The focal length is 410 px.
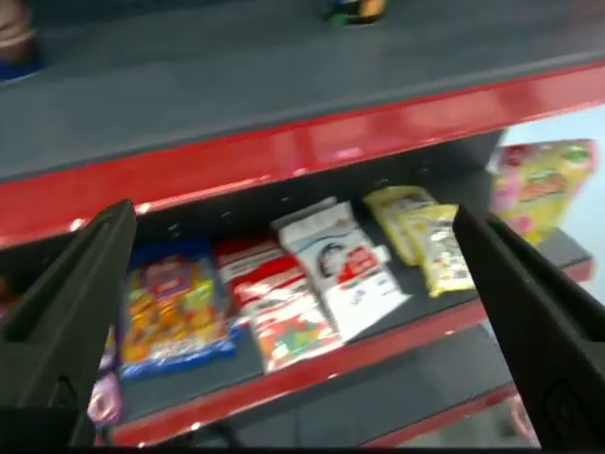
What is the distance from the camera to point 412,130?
35.0cm

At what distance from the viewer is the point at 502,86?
367 millimetres

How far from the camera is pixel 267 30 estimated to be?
0.447 m

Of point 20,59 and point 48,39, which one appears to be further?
point 48,39

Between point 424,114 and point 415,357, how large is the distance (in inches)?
32.92

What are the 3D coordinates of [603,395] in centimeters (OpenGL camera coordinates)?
(5.0, -2.8, -7.1)

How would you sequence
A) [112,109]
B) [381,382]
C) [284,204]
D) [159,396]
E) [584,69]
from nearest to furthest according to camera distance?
[112,109] < [584,69] < [159,396] < [284,204] < [381,382]

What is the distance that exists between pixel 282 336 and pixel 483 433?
72.1 cm

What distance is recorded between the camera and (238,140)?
30.1 centimetres

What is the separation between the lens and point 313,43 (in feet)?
1.377

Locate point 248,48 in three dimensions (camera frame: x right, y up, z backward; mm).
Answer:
(-54, 179, -410)

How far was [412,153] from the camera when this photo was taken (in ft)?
2.793

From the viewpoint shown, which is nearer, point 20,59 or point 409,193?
point 20,59

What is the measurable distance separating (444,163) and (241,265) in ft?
1.635

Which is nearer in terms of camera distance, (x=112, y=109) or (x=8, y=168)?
(x=8, y=168)

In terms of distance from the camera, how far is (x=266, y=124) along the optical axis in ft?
1.003

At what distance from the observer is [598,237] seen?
1.503m

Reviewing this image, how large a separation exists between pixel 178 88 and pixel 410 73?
20.1 centimetres

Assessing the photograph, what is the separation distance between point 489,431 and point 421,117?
98.7 cm

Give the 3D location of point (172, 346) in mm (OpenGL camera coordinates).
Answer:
(-192, -176, -583)

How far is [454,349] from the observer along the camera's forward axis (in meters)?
1.066

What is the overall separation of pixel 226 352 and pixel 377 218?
40.2 cm

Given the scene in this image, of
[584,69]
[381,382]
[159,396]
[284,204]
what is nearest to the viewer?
[584,69]
